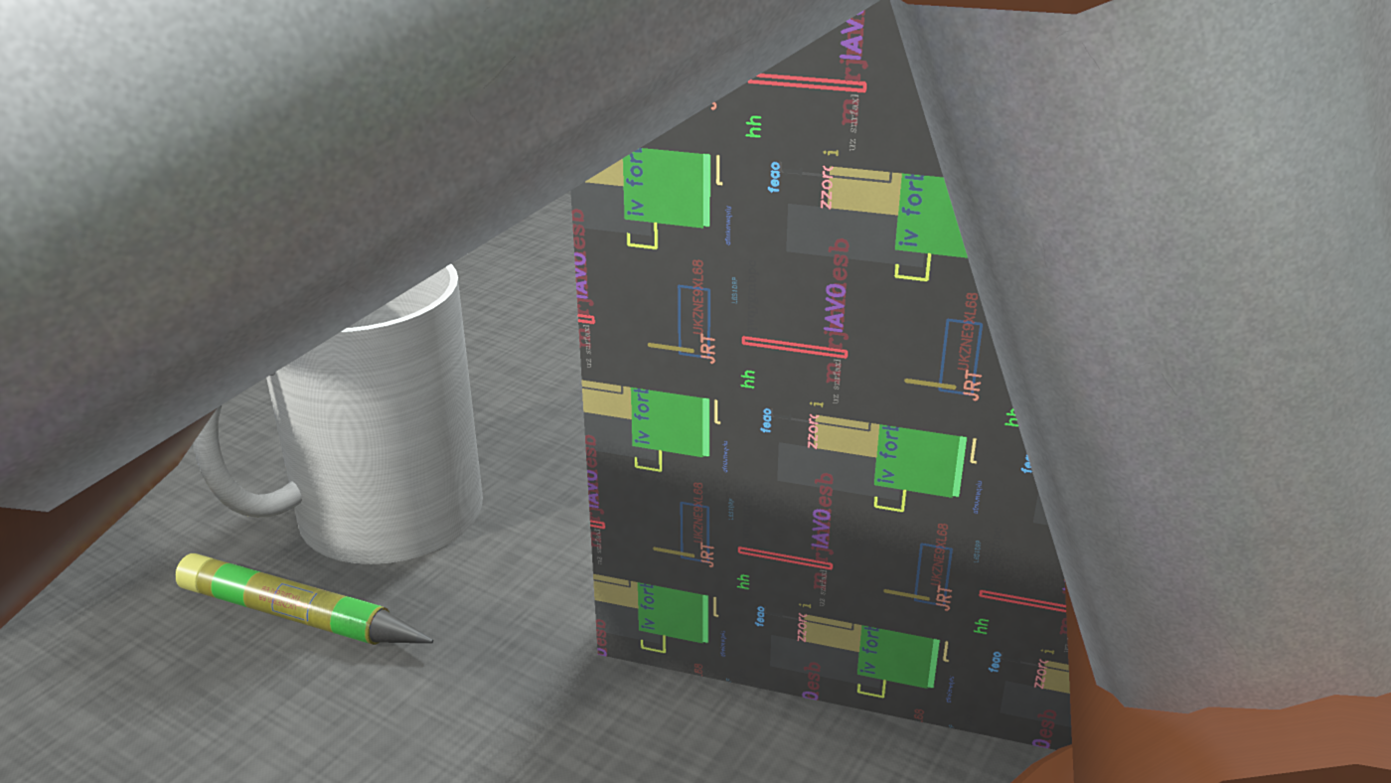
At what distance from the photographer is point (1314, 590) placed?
23.4cm

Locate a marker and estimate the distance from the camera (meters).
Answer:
(294, 601), 0.485 meters

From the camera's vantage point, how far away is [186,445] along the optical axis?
18.5 centimetres

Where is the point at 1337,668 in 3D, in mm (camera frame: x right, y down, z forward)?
(130, 56, 242)

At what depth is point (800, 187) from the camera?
354 millimetres

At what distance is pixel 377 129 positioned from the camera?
130mm

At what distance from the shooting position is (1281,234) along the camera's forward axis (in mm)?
203

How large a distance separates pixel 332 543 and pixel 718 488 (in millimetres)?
201

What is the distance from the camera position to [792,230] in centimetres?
36.2

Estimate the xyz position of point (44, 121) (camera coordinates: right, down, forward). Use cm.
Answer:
(-6.1, -2.5, 11.2)

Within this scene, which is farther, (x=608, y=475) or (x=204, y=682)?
(x=204, y=682)

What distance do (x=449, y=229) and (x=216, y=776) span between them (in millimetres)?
345

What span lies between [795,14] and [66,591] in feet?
1.533

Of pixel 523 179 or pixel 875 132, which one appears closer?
pixel 523 179

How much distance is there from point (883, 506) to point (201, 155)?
1.016 ft

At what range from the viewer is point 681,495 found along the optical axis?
424mm

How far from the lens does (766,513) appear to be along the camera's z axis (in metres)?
0.417

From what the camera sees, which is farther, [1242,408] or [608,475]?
[608,475]
